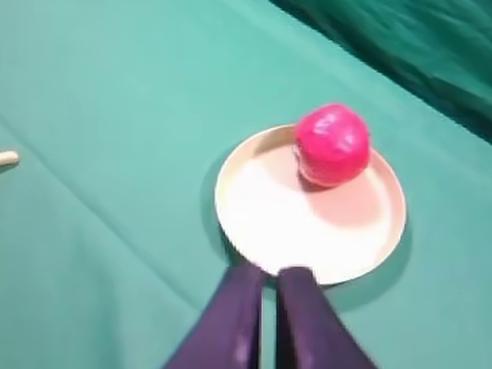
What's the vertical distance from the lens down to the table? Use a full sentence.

The lens's height over the table is 55.7 centimetres.

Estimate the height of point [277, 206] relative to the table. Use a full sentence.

Point [277, 206] is 0.0 centimetres above the table.

